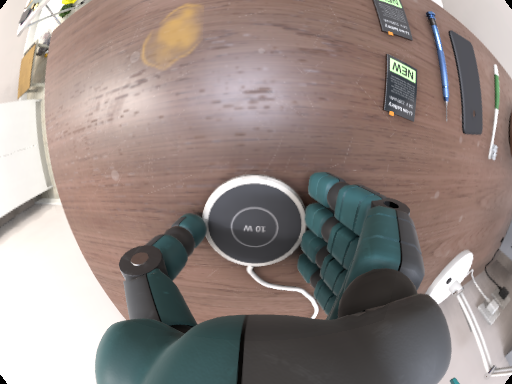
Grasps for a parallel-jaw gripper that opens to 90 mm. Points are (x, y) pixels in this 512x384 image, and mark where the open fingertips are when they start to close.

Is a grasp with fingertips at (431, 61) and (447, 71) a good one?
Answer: Yes

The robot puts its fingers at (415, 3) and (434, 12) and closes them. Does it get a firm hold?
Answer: No

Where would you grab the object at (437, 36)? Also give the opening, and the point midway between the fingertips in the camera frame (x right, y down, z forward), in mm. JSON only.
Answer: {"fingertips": [[429, 59], [448, 65]], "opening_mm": 44, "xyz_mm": [215, -152, 106]}

